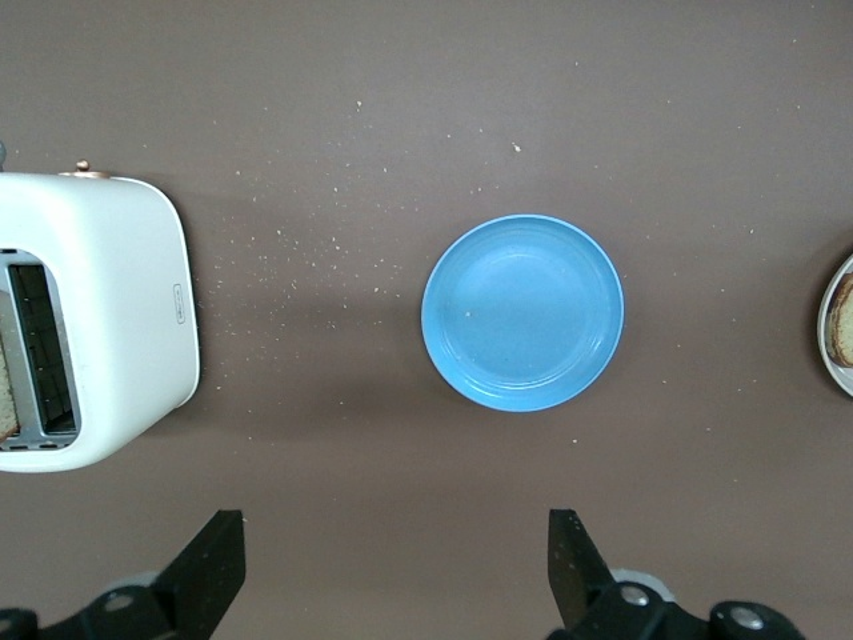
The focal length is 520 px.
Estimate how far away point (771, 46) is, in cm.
47.5
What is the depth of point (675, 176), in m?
0.500
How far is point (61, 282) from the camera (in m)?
0.354
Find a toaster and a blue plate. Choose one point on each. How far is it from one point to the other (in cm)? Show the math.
Toaster: pixel (113, 322), depth: about 38.2 cm
Blue plate: pixel (523, 314), depth: about 52.3 cm
Gap in the image plane: about 33.0 cm
Depth gap = 52.3 - 38.2 = 14.1 cm
Straight-line distance = sqrt(gap in the image plane^2 + depth gap^2) = sqrt(33.0^2 + 14.1^2) = 35.9 cm
